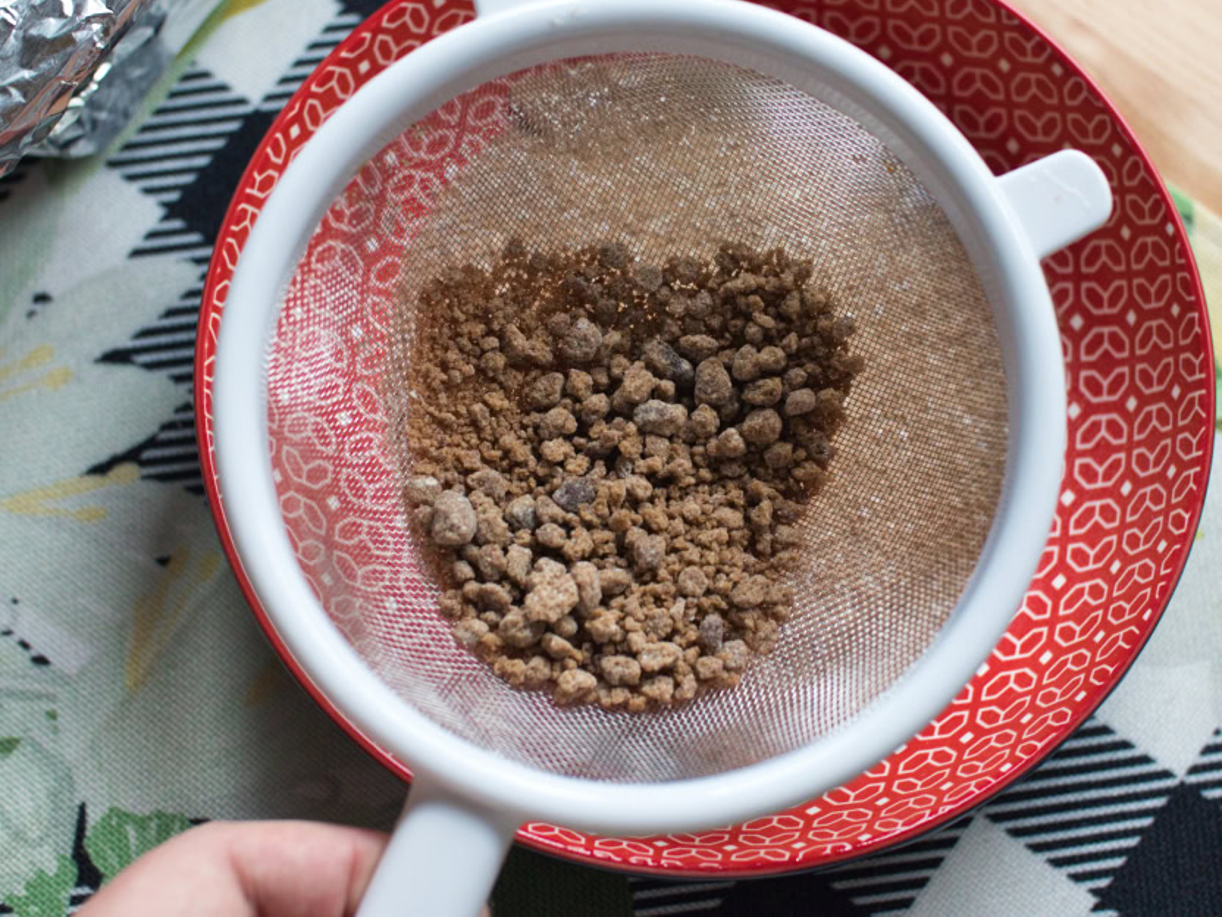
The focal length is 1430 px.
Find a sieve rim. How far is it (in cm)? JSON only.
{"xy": [460, 75], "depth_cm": 29.1}
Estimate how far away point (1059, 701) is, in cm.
30.8
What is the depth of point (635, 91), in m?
0.313
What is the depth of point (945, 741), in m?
0.316
